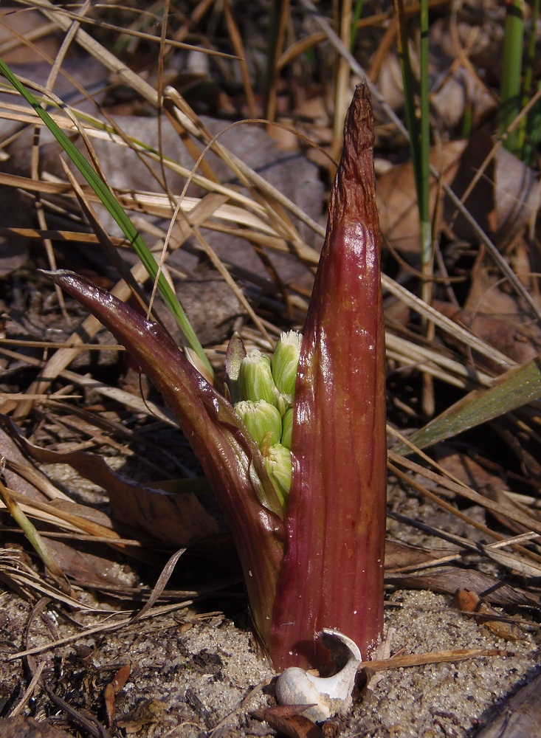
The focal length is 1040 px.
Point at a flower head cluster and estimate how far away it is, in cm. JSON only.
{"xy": [271, 406], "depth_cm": 14.4}
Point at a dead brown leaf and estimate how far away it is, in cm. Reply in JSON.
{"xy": [485, 616], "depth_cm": 15.5}
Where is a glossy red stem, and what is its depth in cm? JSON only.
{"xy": [340, 430], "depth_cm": 14.0}
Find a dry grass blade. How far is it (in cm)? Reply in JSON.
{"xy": [429, 658], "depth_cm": 14.8}
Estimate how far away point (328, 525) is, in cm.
14.1
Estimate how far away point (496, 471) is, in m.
0.190
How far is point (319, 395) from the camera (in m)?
0.140
